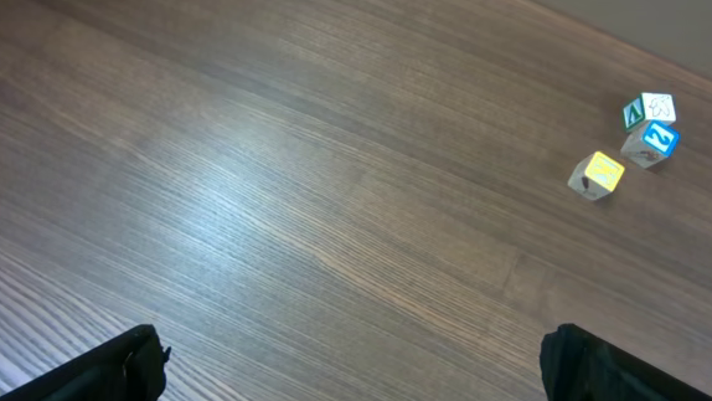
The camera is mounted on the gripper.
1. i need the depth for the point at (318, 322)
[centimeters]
Around 34.8 centimeters.
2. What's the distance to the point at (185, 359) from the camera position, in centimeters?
33.5 centimeters.
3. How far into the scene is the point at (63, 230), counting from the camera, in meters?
Depth: 0.365 meters.
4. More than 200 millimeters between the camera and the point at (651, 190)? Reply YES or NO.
YES.
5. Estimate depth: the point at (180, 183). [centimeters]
Roughly 38.3 centimeters from the viewpoint.
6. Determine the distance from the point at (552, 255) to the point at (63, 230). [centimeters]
Around 45.2 centimeters, point to point.
